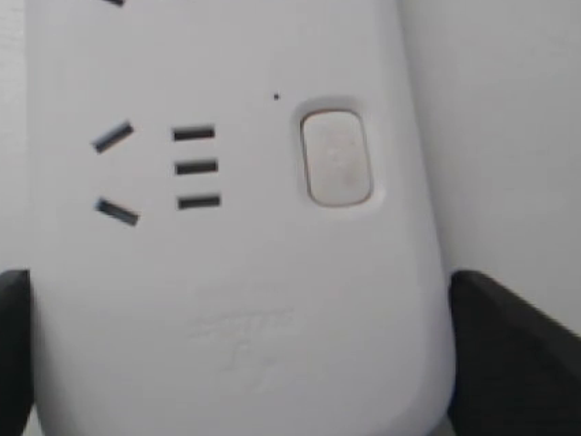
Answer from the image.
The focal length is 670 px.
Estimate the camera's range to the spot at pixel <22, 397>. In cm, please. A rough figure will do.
about 11 cm

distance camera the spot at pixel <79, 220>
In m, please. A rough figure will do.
about 0.11 m

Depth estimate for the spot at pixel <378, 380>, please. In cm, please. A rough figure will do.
about 11 cm

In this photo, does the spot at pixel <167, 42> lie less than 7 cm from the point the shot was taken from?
no

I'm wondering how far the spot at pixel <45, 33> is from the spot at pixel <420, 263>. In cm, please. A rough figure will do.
about 7 cm

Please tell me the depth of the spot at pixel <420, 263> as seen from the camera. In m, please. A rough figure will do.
about 0.11 m

